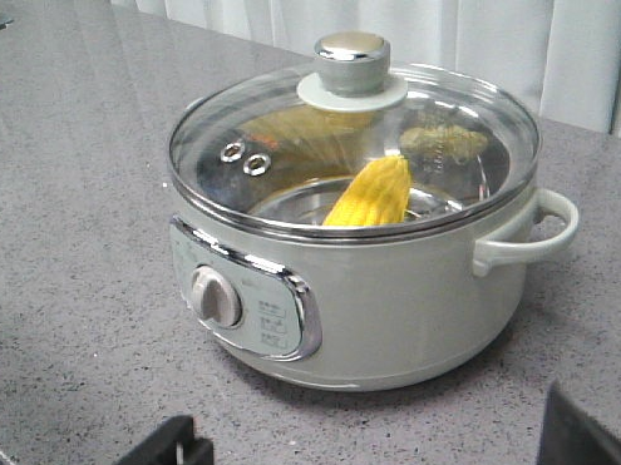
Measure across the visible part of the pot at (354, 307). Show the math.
True size ≈ 24.3 cm
Edge pixels: (187, 303), (537, 128)
Size in pixels = √((537 − 187)² + (303 − 128)²) = 391 px
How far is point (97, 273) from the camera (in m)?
0.523
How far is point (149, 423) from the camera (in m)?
0.401
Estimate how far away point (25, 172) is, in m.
0.661
